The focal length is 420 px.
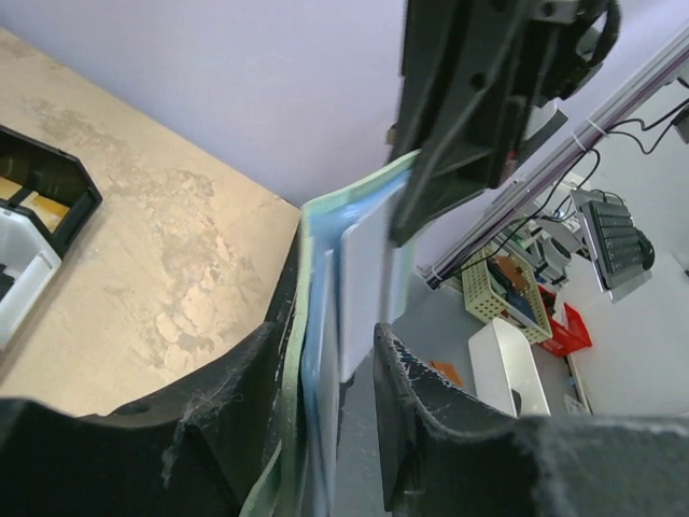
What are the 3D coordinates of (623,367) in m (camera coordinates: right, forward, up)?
(1.728, 2.613, -0.666)

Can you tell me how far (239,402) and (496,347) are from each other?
0.787 m

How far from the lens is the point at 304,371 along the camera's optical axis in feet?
0.424

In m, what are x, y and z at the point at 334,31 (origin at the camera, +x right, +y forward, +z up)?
(-0.026, 0.697, 0.386)

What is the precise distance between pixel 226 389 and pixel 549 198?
81.9cm

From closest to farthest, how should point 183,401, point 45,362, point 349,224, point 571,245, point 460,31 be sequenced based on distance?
point 183,401, point 349,224, point 460,31, point 45,362, point 571,245

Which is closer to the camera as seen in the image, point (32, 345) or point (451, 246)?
point (32, 345)

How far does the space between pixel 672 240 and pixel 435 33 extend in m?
3.035

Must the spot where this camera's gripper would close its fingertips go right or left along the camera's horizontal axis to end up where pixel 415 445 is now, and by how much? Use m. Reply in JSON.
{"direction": "right", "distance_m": 0.017}

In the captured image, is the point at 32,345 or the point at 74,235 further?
the point at 74,235

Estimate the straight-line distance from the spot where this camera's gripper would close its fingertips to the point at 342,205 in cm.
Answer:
4.7

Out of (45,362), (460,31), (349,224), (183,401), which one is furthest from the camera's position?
(45,362)

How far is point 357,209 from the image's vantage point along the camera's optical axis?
162mm

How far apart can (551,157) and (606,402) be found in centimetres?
246.8

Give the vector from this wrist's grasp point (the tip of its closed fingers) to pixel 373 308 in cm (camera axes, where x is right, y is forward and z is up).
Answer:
(1.9, 5.1, 0.3)

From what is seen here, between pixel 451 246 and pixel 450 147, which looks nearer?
pixel 450 147

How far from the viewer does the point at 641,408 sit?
2401mm

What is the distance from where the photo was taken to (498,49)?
18.1 cm

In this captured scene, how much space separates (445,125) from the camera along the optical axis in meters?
0.190

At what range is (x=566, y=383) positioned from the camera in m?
2.776

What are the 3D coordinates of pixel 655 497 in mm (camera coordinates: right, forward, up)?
(22, 29, -17)

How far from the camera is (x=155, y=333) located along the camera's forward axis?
517 millimetres

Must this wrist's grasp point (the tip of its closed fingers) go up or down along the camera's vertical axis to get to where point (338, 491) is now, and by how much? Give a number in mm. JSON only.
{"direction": "down", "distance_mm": 259}

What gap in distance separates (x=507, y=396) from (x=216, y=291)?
0.513 metres

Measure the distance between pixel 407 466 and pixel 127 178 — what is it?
2.309ft

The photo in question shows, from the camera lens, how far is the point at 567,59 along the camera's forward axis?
28.3 cm

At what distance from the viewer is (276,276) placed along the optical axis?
0.705 m
